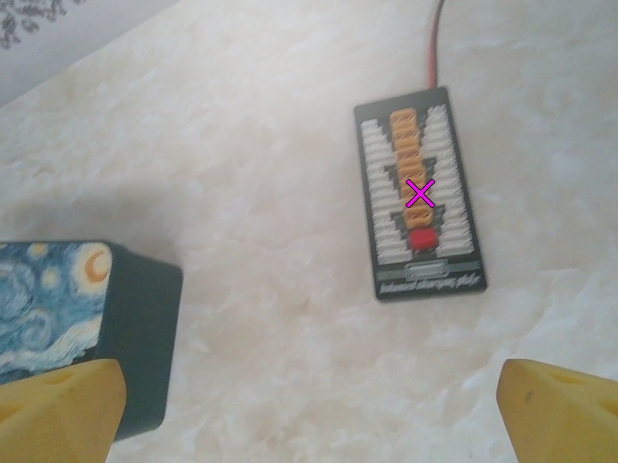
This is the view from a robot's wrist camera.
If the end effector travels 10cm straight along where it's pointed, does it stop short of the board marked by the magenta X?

Yes

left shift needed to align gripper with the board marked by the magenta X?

No

